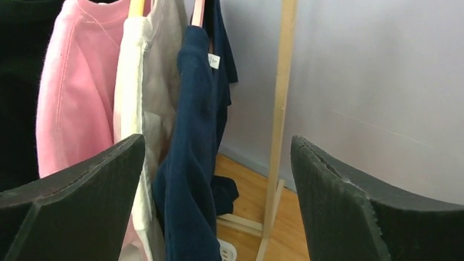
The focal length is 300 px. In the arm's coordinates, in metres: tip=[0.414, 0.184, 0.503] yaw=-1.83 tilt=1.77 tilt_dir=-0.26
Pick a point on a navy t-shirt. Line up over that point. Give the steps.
Navy t-shirt: at (189, 175)
Where the gripper would land: (222, 253)
Gap right in the picture: about -0.019 m
Gap up in the picture: about 0.016 m
Picture right, in the arm's axes = (cos(yaw), sin(yaw)) = (cos(-1.83), sin(-1.83)) = (-0.256, -0.967)
Picture up, in the arm's axes = (-sin(yaw), cos(yaw)) = (0.967, -0.256)
Move = gap right * picture right + gap up * picture up = -0.019 * (-0.256, -0.967) + 0.016 * (0.967, -0.256) = (0.020, 0.014) m
Target = tip + move = (0.414, 0.184) + (0.020, 0.014) = (0.434, 0.198) m
Distance to move = sqrt(0.020^2 + 0.014^2) = 0.024 m
Already lined up (within 0.02 m)? 0.024 >= 0.02, so no
